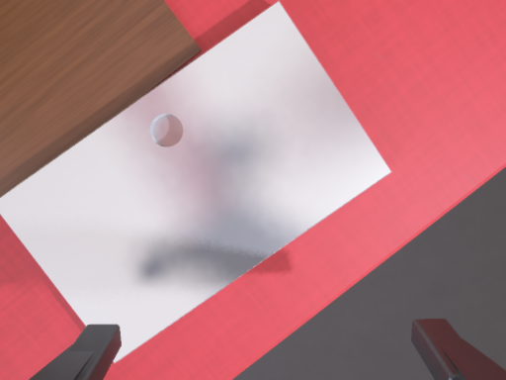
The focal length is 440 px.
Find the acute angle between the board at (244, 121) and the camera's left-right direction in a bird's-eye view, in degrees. 35
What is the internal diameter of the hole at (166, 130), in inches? 0.5
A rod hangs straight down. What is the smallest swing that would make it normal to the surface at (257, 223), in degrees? 0
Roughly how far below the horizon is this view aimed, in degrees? 85
